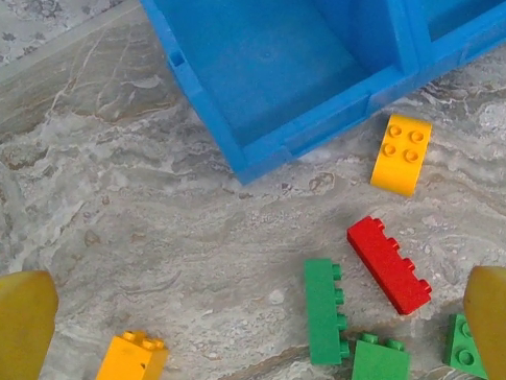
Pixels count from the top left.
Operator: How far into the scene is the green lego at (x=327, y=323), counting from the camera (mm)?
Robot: 260mm
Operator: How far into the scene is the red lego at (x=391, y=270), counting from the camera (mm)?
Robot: 265mm
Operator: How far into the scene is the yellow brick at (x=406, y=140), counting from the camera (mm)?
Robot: 310mm
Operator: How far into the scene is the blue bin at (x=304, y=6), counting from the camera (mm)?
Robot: 399mm
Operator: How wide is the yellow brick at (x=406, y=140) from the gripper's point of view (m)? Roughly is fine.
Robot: 0.03m
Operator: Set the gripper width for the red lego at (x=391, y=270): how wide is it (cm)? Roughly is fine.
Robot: 2cm
